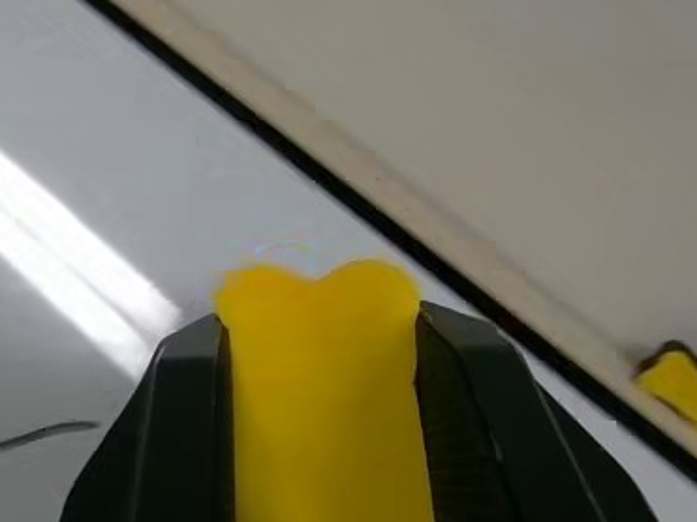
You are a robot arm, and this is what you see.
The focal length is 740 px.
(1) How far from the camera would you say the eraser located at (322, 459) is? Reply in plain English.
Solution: In camera coordinates, the eraser located at (322, 459) has a depth of 88 mm.
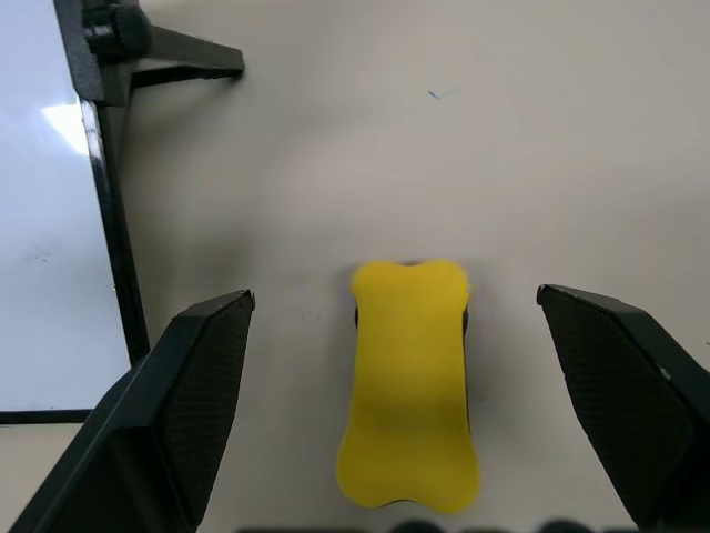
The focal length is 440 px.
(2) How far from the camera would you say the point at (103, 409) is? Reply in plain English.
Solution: In camera coordinates, the point at (103, 409) has a depth of 60 mm.
